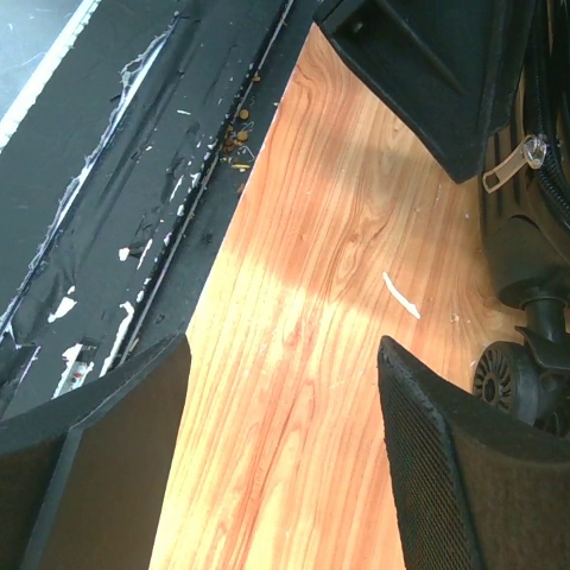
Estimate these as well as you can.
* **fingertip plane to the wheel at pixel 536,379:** 4.0 centimeters
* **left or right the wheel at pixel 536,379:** right
